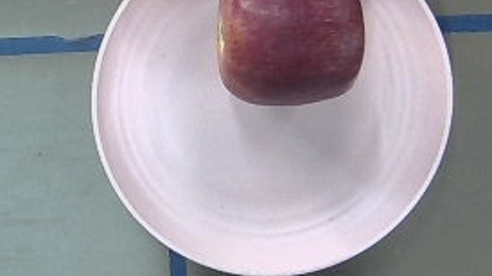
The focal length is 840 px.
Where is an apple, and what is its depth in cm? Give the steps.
Pixel: (289, 25)
Endpoints: (218, 33), (363, 33)
Size in the image = 363 - 218 = 145 px
Real size ~ 6.9 cm
Distance = focal length * real size / size in the image = 840 * 6.9 / 145 = 40.0 cm
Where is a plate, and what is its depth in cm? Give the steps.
Pixel: (254, 190)
Endpoints: (92, 99), (451, 99)
Size in the image = 451 - 92 = 359 px
Real size ~ 19.6 cm
Distance = focal length * real size / size in the image = 840 * 19.6 / 359 = 45.9 cm
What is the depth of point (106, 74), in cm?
46.0
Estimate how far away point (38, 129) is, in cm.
48.7
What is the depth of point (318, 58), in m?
0.398
